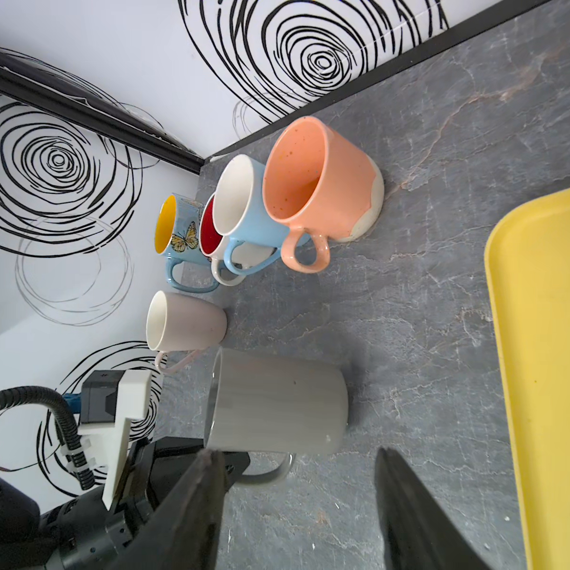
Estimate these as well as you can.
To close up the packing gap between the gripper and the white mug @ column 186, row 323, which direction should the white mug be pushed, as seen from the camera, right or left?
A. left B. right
B
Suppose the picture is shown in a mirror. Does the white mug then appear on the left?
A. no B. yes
A
